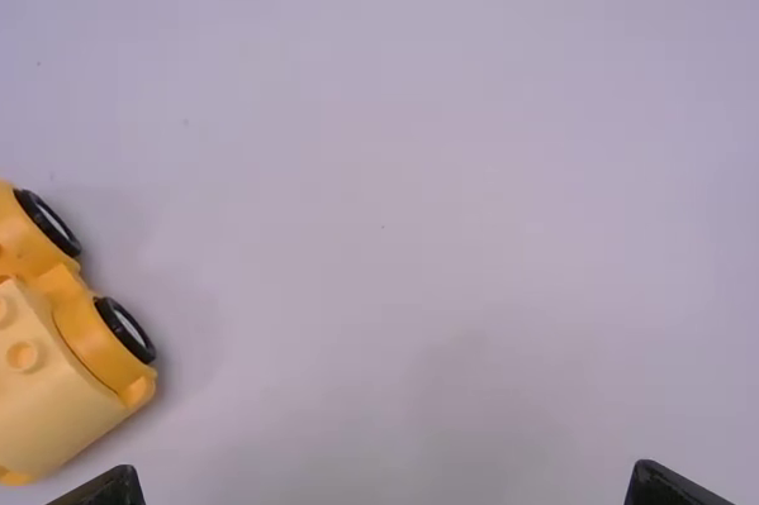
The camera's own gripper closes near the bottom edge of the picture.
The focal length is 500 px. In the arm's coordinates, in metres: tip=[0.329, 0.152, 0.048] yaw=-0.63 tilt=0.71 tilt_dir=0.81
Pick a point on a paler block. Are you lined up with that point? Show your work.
Paler block: pixel (32, 381)
Spot straight below the gripper: (360, 467)
Offset right in the image ≈ -0.095 m
Offset up in the image ≈ 0.026 m
Image right, in the arm's axes = (cos(yaw), sin(yaw)) = (cos(-0.63), sin(-0.63)) = (0.808, -0.589)
Image up, in the arm's axes = (-sin(yaw), cos(yaw)) = (0.589, 0.808)
Move = offset right * image right + offset up * image up = -0.095 * (0.808, -0.589) + 0.026 * (0.589, 0.808) = (-0.061, 0.077) m
Goal = tip + move = (0.329, 0.152) + (-0.061, 0.077) = (0.268, 0.229) m
Distance to move = sqrt((-0.061)^2 + 0.077^2) = 0.098 m
Lined up (within 0.02 m)? 0.098 >= 0.02, so no
